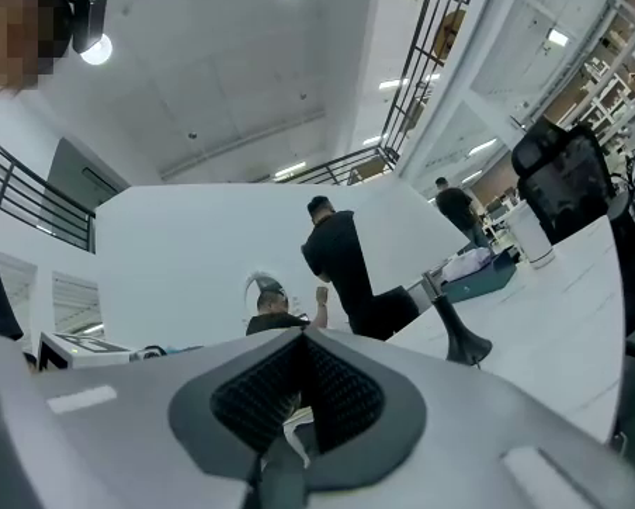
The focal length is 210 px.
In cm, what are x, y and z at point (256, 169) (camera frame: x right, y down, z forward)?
(-174.2, -239.4, 555.3)

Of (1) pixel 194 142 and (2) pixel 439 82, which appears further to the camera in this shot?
(1) pixel 194 142

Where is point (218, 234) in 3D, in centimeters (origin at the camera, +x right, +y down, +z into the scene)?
(-114.5, -21.7, 230.4)

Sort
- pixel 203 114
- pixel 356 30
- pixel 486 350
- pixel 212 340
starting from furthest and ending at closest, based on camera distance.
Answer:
pixel 203 114
pixel 356 30
pixel 212 340
pixel 486 350

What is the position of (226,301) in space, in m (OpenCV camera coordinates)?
(-0.912, 0.494, 2.058)

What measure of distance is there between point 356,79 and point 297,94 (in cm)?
142.8

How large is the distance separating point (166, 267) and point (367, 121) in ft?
17.96

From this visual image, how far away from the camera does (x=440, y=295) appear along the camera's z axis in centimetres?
36.9

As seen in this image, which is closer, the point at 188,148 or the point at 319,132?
the point at 188,148

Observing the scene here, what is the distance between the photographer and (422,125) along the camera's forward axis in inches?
119.26

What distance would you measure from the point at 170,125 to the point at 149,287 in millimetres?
3778

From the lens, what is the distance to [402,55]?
2982 millimetres

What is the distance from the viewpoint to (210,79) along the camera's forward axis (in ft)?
9.79

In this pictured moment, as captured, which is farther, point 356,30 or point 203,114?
point 203,114

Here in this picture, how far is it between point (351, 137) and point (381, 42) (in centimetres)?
257.0

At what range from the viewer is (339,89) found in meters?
4.11

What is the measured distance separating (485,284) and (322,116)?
5854 millimetres

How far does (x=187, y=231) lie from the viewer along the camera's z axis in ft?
7.48

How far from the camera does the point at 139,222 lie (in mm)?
2267

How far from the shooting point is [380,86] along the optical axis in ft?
12.51

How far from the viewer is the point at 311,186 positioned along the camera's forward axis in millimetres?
2639

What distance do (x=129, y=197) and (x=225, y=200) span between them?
159.4 centimetres

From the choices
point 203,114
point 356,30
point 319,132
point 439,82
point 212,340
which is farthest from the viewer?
point 319,132
